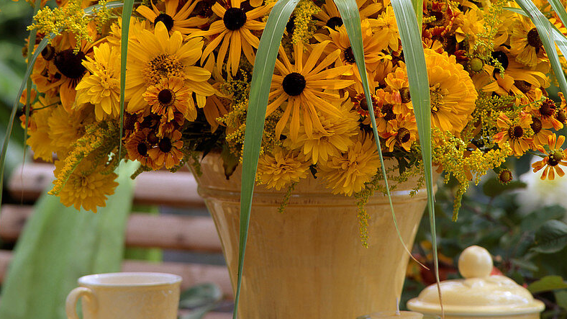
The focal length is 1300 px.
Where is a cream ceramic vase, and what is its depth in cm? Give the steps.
Position in the image: (310, 264)
Opposite edges: (227, 264), (406, 264)
Span in pixels = 406 − 227 = 179 px
True span ≈ 16.2 cm
Depth = focal length × true span ÷ span in pixels = 1300 × 16.2 ÷ 179 = 117.7 cm
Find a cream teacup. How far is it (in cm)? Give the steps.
Position in the image: (126, 310)
Opposite edges: (65, 310), (177, 310)
Span in pixels = 177 − 65 = 112 px
True span ≈ 11.1 cm
Depth = focal length × true span ÷ span in pixels = 1300 × 11.1 ÷ 112 = 128.8 cm
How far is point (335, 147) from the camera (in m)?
1.05
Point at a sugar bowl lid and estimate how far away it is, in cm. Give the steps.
Position in the image: (477, 291)
Opposite edges: (410, 300), (543, 303)
Span in pixels = √((543 − 410)² + (303 − 300)²) = 133 px
True span ≈ 13.0 cm
Depth = focal length × true span ÷ span in pixels = 1300 × 13.0 ÷ 133 = 127.1 cm
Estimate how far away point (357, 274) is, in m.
1.18
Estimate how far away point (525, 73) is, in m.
1.12
